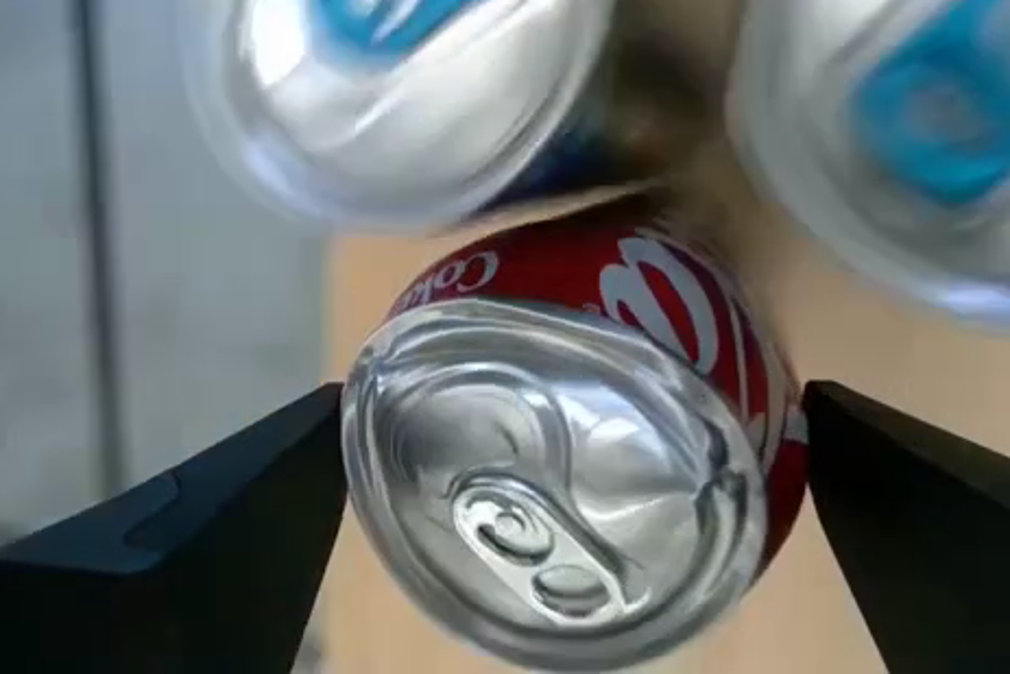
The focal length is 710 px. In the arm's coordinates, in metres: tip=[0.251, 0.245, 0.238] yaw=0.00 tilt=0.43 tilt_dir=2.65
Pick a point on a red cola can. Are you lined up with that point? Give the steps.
Red cola can: at (566, 432)
Spot straight below the gripper: (566, 411)
Offset right in the picture: about 0.007 m
Offset up in the picture: about 0.005 m, ignoring height (the point only appears below the landing spot because of the viewpoint)
Picture right, in the arm's axes = (cos(yaw), sin(yaw)) = (cos(0.00), sin(0.00)) = (1.000, 0.000)
Picture up, in the arm's axes = (-sin(yaw), cos(yaw)) = (0.000, 1.000)
Move = offset right * picture right + offset up * picture up = 0.007 * (1.000, 0.000) + 0.005 * (0.000, 1.000) = (0.007, 0.005) m
New position = tip + move = (0.251, 0.245) + (0.007, 0.005) = (0.258, 0.250) m
Distance to move = sqrt(0.007^2 + 0.005^2) = 0.009 m
Lined up (within 0.02 m)? 0.009 < 0.02, so yes
